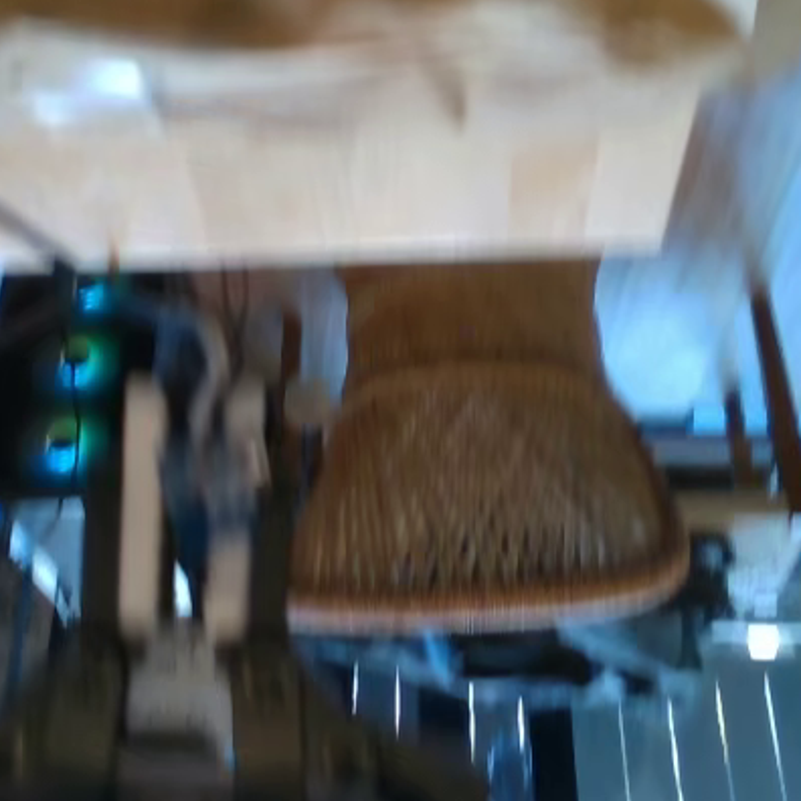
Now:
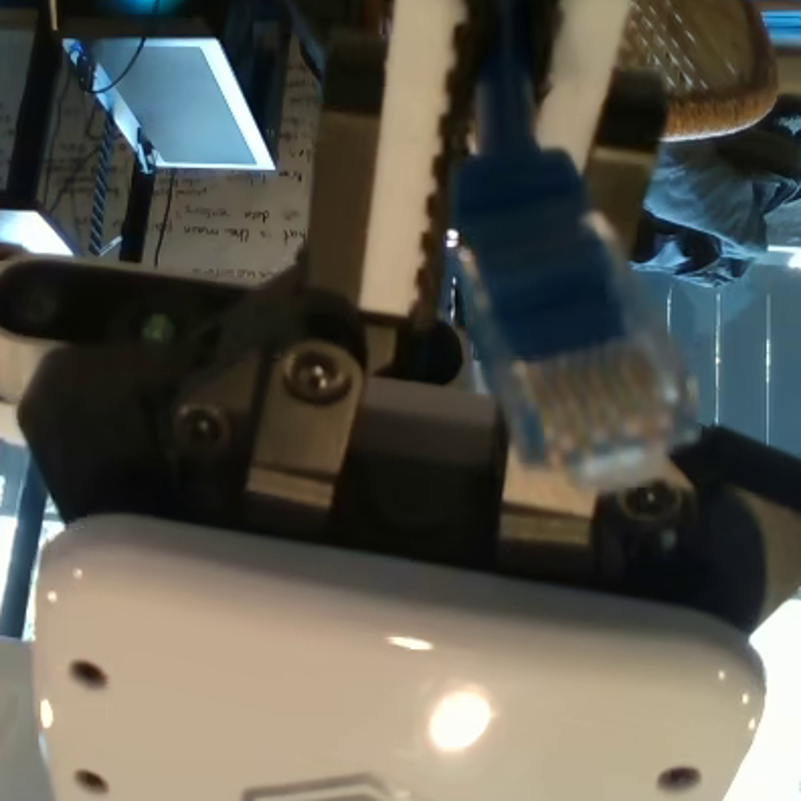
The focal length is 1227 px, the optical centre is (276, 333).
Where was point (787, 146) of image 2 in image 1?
[710, 575]
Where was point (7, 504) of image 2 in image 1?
out of view
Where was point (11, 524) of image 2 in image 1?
out of view
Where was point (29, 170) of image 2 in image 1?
out of view
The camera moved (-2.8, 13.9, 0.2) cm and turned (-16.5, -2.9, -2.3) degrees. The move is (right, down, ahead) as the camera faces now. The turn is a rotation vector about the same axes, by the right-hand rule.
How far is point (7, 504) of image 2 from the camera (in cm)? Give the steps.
In image 1: out of view, so can't triangulate
Estimated depth: about 262.4 cm
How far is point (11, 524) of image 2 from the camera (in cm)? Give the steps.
In image 1: out of view, so can't triangulate
Estimated depth: about 261.2 cm
